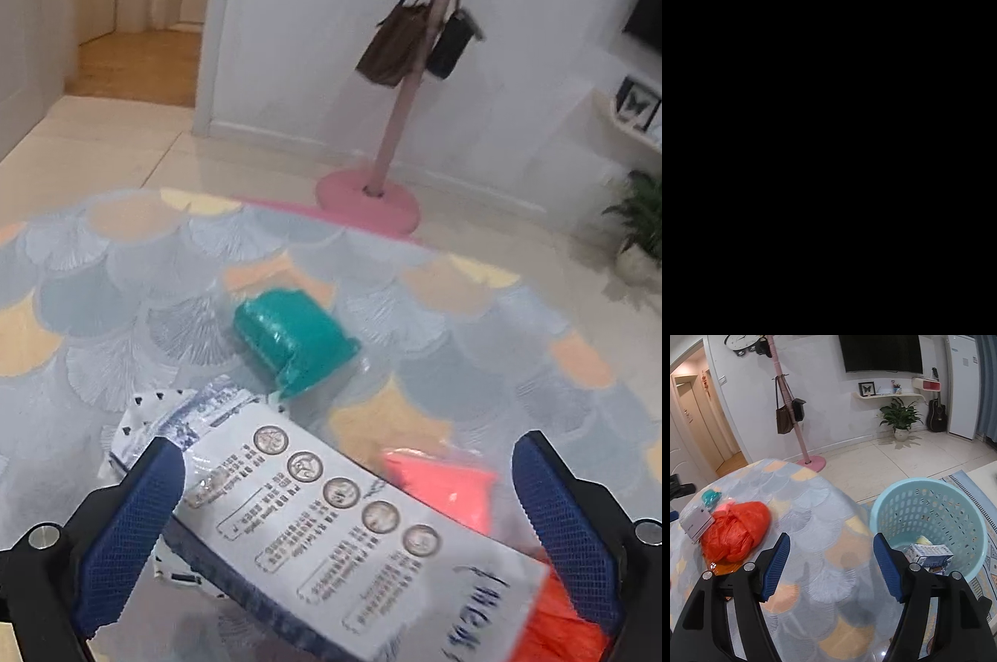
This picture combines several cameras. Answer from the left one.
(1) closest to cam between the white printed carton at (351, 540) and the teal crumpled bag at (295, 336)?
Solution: white printed carton
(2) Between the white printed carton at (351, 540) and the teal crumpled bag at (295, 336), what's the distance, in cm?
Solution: 10.3
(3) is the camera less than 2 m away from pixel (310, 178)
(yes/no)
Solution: Yes
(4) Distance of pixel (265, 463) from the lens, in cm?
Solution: 13.0
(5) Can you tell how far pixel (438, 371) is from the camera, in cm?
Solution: 23.3
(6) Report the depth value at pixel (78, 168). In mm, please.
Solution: 1369
